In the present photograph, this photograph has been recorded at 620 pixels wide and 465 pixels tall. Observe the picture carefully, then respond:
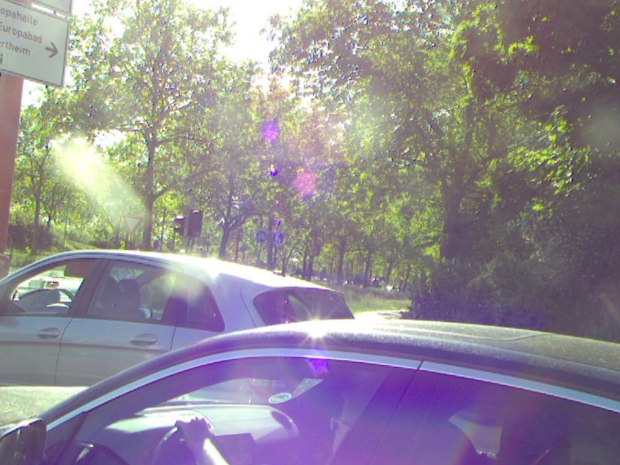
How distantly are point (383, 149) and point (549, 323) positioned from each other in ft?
47.6

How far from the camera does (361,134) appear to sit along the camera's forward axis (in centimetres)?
3494

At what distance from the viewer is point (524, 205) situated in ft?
51.8

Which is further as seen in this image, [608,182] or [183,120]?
[183,120]

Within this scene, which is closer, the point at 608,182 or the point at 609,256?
the point at 608,182

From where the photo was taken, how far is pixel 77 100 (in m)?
36.8

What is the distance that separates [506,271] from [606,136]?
543 centimetres

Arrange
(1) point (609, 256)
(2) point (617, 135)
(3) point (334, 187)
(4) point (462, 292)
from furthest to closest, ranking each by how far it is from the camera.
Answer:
(3) point (334, 187) > (4) point (462, 292) > (1) point (609, 256) > (2) point (617, 135)

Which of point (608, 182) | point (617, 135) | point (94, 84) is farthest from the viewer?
point (94, 84)

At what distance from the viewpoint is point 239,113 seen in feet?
113

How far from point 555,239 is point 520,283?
1908 millimetres

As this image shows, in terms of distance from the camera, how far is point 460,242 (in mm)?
32976

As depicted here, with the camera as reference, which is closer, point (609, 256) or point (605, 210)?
point (605, 210)

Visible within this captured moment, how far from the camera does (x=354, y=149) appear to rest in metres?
31.4

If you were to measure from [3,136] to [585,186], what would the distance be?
1892 inches

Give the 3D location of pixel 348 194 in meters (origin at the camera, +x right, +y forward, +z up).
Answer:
(1.55, 33.29, 1.46)

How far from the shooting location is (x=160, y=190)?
38438 millimetres

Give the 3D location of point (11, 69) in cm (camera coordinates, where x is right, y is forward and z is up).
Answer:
(-486, 1311, 253)

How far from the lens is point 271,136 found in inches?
1403

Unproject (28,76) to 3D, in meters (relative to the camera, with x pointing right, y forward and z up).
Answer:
(-4.67, 13.33, 2.47)

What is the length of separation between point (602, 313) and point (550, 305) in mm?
1209

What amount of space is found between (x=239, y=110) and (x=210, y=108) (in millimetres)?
1303

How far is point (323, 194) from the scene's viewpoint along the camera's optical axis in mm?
31145
